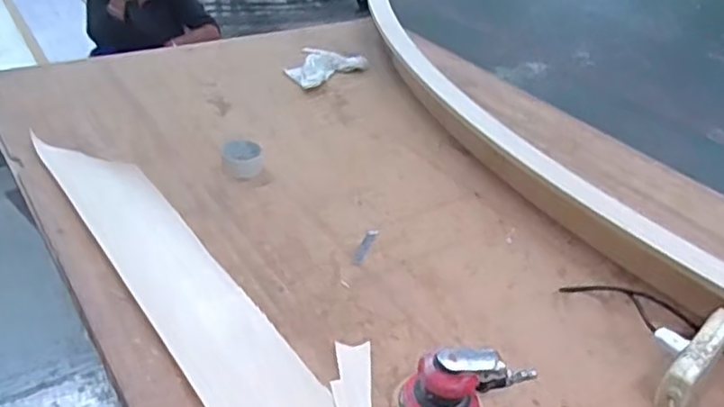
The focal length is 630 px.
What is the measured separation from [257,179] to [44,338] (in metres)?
1.028

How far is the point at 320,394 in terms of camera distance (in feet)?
2.664

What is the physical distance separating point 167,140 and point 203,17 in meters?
1.414

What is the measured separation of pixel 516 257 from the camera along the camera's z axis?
1.085 meters

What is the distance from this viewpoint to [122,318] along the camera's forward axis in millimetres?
895

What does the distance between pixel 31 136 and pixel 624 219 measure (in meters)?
1.111

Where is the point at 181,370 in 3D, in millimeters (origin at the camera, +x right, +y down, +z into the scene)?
(-233, 215, 815)

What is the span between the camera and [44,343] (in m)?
1.792

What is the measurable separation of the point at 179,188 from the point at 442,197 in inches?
19.66

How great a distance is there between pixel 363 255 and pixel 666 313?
477mm

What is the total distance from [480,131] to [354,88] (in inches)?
18.30

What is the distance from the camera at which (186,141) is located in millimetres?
1295

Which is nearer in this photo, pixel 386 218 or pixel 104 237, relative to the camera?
pixel 104 237

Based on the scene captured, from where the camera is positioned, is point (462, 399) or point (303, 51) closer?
point (462, 399)

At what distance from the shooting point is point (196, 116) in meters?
1.390

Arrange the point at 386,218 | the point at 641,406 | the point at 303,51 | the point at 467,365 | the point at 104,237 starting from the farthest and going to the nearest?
the point at 303,51, the point at 386,218, the point at 104,237, the point at 641,406, the point at 467,365

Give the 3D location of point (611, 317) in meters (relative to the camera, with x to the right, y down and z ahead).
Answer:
(0.391, 0.178, 0.990)

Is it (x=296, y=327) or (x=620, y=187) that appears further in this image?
(x=620, y=187)

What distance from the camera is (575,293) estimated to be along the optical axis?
1.028 metres

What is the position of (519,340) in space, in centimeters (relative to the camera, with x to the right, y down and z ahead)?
(23.0, 20.1, 92.7)

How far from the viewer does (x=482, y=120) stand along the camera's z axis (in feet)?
4.200

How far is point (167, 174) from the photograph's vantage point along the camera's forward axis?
1180 mm

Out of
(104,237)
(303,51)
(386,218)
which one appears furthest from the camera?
(303,51)
